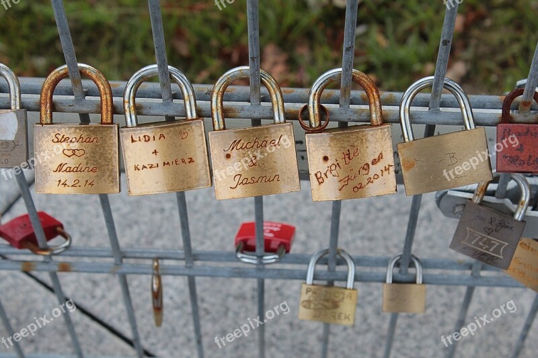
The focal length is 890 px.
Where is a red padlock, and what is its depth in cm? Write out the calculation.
Location: (271, 242)
Edges: (235, 247), (294, 236)
Span in the image = √((294 − 235)² + (247 − 236)²) = 60 px
Real span ≈ 3.9 cm
Depth = focal length × real span ÷ span in the image = 890 × 3.9 ÷ 60 = 57.9 cm
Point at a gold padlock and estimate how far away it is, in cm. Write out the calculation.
Location: (251, 147)
Edges: (238, 68), (259, 195)
Span in the image = √((259 − 238)² + (195 − 68)²) = 129 px
Real span ≈ 6.8 cm
Depth = focal length × real span ÷ span in the image = 890 × 6.8 ÷ 129 = 46.9 cm
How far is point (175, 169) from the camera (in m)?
0.468
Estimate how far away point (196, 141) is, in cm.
46.7
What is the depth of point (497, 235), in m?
0.514
